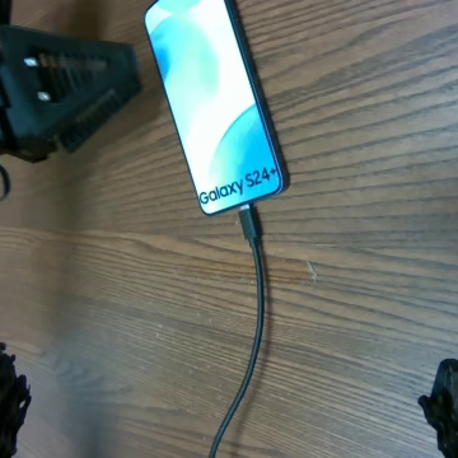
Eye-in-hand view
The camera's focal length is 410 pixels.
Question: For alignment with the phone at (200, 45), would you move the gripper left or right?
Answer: Left, no doubt.

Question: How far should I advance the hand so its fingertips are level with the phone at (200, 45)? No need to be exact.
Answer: It's 0.23 meters.

